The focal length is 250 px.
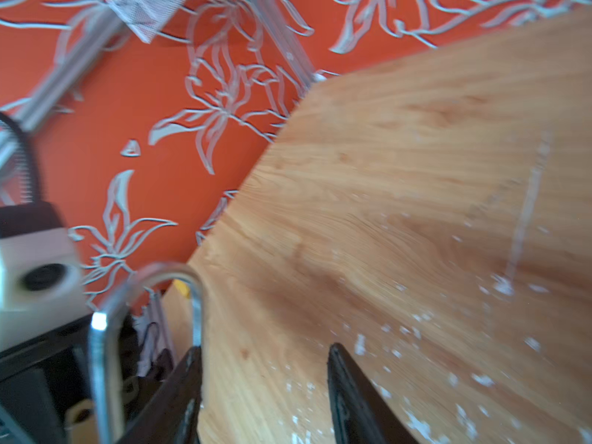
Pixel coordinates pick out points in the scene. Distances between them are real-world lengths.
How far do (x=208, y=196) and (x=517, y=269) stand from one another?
0.63 meters

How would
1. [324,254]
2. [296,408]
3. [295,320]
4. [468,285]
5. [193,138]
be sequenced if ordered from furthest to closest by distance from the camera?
[193,138] → [324,254] → [295,320] → [296,408] → [468,285]

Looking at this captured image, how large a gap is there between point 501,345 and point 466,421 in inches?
2.48

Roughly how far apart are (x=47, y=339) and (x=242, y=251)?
372mm

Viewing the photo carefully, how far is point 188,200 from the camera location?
646 mm

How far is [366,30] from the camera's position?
556mm

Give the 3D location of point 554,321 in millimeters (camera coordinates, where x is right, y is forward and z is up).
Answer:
(194, 218, -71)

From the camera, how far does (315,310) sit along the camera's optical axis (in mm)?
341

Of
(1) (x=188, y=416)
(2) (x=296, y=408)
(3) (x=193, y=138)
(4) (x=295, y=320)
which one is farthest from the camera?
(3) (x=193, y=138)

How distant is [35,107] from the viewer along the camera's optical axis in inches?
16.12

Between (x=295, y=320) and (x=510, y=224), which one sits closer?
(x=510, y=224)

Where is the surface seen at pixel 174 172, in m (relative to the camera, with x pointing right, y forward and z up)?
(-0.317, 0.609, 0.119)

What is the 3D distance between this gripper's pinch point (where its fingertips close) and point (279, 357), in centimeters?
26.8

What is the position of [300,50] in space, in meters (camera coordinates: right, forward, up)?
(0.008, 0.700, 0.457)

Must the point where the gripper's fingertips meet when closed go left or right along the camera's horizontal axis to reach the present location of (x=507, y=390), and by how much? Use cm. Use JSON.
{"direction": "right", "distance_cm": 17.0}

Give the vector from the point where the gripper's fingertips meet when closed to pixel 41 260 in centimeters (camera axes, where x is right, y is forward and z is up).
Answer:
(-11.0, 1.1, 3.0)

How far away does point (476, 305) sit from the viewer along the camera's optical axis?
0.819 ft

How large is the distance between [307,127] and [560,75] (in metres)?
0.41

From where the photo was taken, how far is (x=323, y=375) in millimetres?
291

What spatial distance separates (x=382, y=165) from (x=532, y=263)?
213 millimetres

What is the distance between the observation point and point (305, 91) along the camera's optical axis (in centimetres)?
78.1

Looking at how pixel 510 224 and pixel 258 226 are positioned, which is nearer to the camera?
pixel 510 224

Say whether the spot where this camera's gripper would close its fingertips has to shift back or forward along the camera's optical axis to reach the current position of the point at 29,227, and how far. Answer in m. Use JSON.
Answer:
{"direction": "forward", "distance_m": 0.018}

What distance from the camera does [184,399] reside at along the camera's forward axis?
0.229 feet

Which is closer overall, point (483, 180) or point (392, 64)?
point (483, 180)

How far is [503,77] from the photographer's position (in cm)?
36.3

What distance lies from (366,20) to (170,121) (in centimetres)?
49.0
